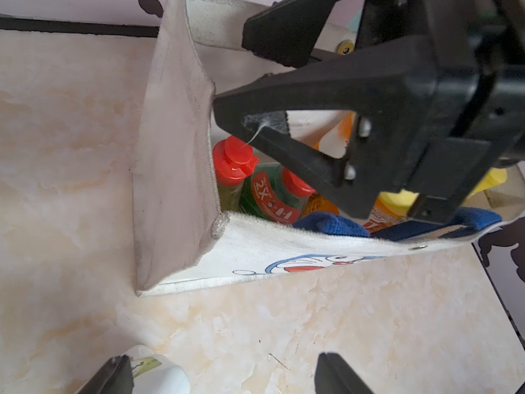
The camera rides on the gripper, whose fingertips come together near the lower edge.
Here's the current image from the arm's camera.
the white shopping bag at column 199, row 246 horizontal offset from tool tip: Left: 1.2 cm
forward reach from the jaw tips to the white shopping bag: 7.4 cm
